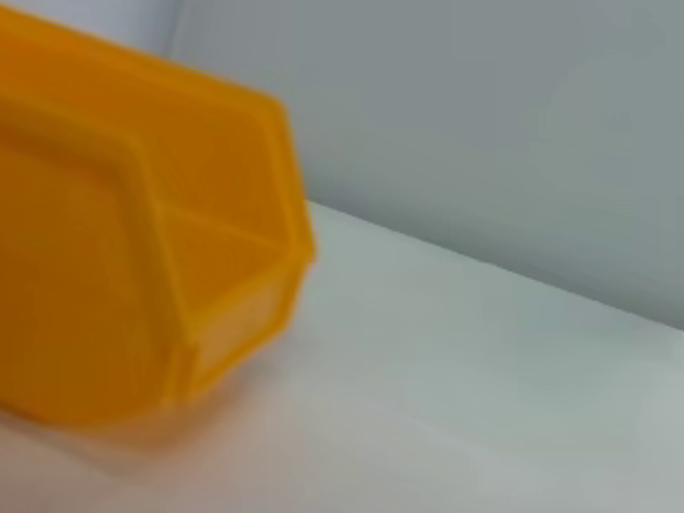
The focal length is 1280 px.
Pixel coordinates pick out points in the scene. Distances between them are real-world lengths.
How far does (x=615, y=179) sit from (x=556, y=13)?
0.385ft

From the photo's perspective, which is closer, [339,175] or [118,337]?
[118,337]

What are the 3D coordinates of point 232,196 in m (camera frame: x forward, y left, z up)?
(0.561, 0.048, 0.026)

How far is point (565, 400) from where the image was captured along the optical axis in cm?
65.3

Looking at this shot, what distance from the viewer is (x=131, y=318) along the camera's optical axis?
0.445 meters

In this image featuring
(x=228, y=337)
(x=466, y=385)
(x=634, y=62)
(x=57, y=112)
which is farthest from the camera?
(x=634, y=62)

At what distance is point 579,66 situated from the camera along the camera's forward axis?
0.846 metres

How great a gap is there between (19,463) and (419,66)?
1.637 ft

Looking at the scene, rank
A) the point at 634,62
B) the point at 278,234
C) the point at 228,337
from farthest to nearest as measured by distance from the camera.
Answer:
the point at 634,62 → the point at 278,234 → the point at 228,337

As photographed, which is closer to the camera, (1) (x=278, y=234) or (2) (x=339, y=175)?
(1) (x=278, y=234)

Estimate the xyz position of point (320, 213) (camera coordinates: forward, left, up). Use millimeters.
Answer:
(861, 14, 29)

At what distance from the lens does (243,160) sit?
1.826ft

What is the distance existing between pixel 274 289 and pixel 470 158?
37.7cm

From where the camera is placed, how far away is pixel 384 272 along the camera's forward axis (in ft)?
2.552

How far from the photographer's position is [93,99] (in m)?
0.571

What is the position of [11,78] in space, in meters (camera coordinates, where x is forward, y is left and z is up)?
(0.580, 0.149, 0.081)

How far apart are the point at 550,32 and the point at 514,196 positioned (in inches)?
4.45

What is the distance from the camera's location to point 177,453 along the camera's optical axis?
48.8 cm

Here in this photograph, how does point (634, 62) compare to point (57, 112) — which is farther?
point (634, 62)

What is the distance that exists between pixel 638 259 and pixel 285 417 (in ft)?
1.294

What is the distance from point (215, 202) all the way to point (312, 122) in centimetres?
34.9

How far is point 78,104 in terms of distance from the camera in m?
0.573

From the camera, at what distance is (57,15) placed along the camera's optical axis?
2.454ft
